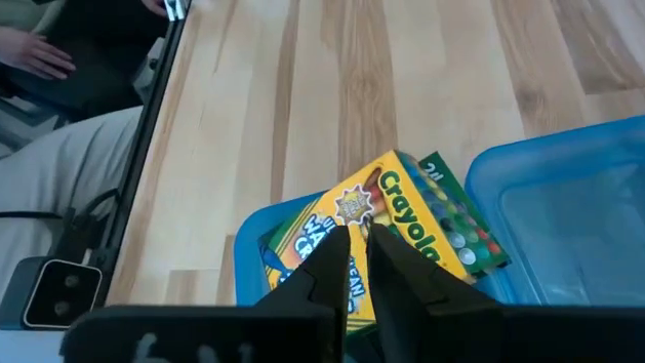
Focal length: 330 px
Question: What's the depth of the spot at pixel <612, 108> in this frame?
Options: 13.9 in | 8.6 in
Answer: 8.6 in

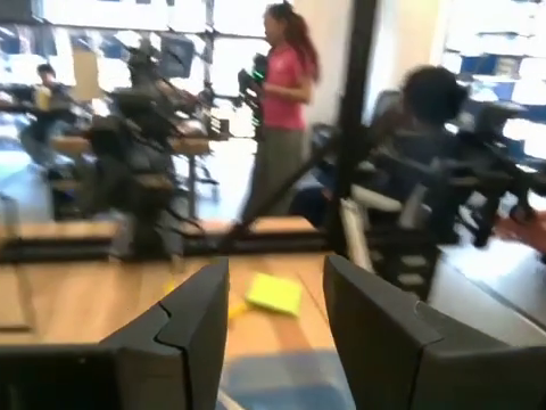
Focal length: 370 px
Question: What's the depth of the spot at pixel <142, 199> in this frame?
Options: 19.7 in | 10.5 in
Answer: 19.7 in

